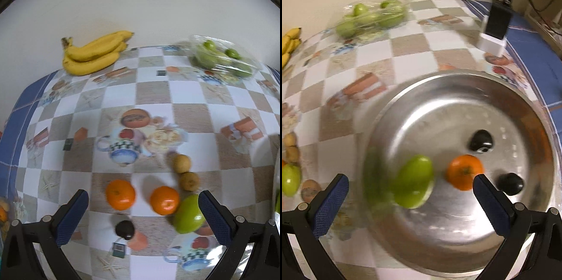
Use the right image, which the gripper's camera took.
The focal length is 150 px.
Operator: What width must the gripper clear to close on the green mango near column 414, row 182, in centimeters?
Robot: Best guess: 3.8 cm.
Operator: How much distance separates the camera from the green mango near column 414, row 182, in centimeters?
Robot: I'd say 13.3 cm.
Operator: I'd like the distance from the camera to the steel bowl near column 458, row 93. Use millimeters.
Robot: Approximately 176 mm.
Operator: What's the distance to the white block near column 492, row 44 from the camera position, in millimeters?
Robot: It's 188 mm away.
